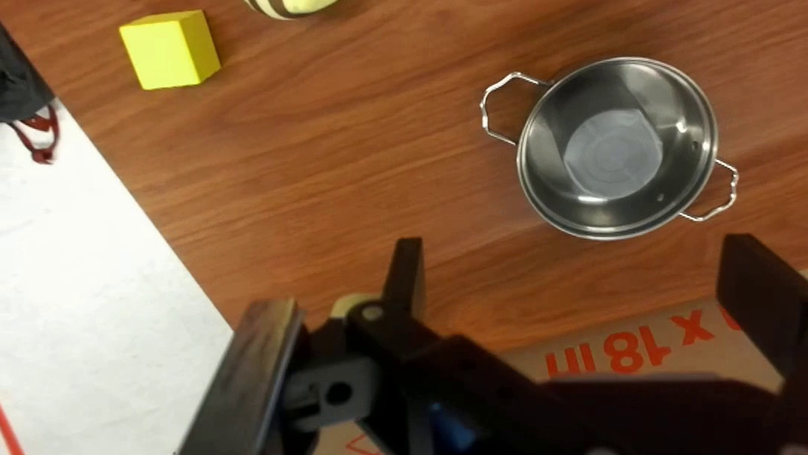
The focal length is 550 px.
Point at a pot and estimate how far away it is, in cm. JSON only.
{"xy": [616, 145], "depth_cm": 24.7}
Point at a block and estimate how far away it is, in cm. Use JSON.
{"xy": [167, 39], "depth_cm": 25.6}
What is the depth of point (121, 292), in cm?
128.9
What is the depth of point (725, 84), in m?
0.299
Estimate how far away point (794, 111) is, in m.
0.307
